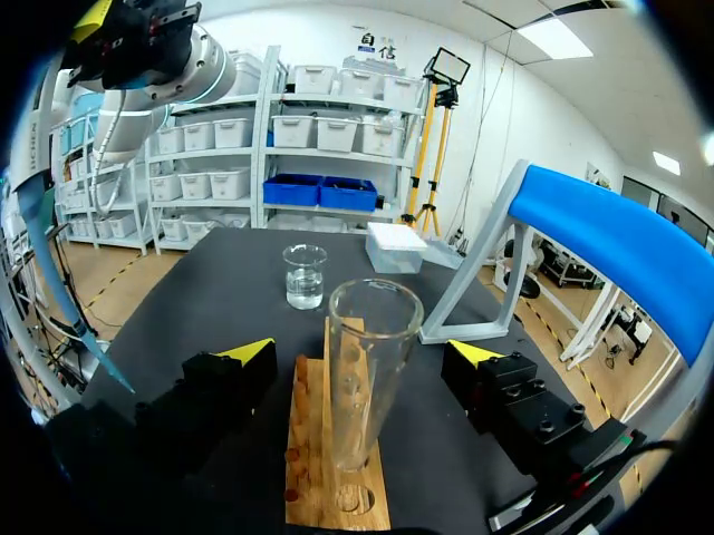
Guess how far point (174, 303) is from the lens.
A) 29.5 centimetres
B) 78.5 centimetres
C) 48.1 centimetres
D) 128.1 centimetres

A) 29.5 centimetres

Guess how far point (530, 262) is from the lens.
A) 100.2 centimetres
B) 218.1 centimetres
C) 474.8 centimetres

B) 218.1 centimetres

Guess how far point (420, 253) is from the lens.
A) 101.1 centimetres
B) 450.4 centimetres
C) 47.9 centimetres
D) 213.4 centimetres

C) 47.9 centimetres

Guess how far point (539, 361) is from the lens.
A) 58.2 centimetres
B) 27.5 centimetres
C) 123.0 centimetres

B) 27.5 centimetres

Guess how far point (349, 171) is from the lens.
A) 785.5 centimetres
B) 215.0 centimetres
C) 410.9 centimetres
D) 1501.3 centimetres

B) 215.0 centimetres

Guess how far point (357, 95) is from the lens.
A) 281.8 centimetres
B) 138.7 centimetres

B) 138.7 centimetres

